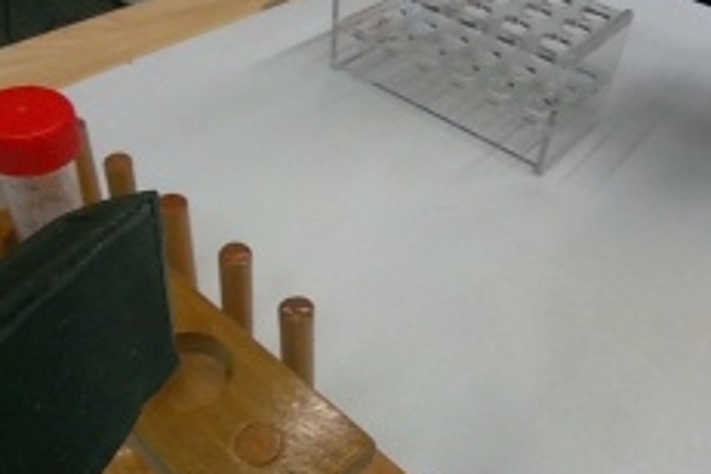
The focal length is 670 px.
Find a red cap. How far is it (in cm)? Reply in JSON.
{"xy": [23, 121], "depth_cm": 14.8}
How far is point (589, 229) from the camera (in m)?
0.341
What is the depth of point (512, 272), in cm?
31.2
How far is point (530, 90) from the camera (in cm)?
35.1
